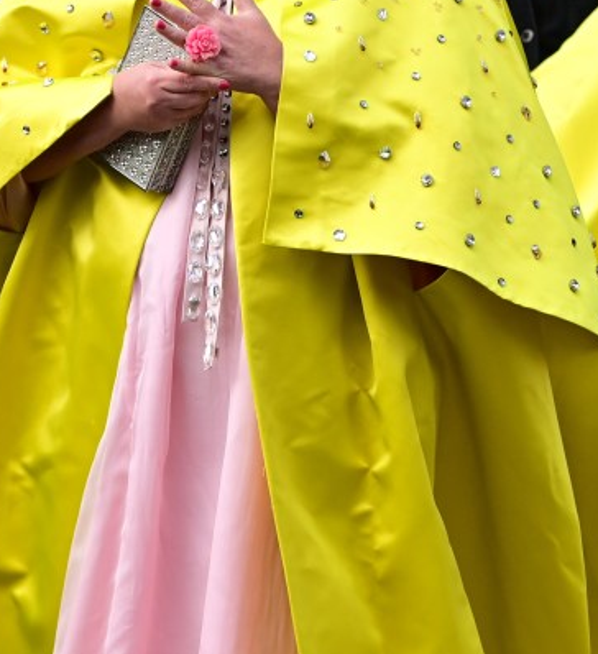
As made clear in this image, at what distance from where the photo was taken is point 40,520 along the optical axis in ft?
28.6

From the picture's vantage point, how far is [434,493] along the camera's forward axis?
8.57 m

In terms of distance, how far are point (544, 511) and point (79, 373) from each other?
2.46ft

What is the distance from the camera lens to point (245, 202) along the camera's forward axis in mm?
8229

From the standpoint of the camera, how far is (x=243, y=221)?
820 cm

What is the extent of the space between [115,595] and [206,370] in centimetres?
37

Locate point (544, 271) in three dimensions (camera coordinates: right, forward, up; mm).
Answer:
(369, 8345, 83)

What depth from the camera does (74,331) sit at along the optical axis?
28.2 feet

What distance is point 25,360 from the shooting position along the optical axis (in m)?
8.73

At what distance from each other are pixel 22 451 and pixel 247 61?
0.98m

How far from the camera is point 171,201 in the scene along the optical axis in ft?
27.6

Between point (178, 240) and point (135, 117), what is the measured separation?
0.71 feet

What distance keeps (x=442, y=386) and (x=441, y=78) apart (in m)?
0.58

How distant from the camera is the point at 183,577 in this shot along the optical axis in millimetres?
8442

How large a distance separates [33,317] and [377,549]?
2.65 ft

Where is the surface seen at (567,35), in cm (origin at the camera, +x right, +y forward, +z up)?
(53, 1103, 58)

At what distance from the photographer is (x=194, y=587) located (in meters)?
8.43

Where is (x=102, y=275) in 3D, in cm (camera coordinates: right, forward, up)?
(-30, 847, 8)
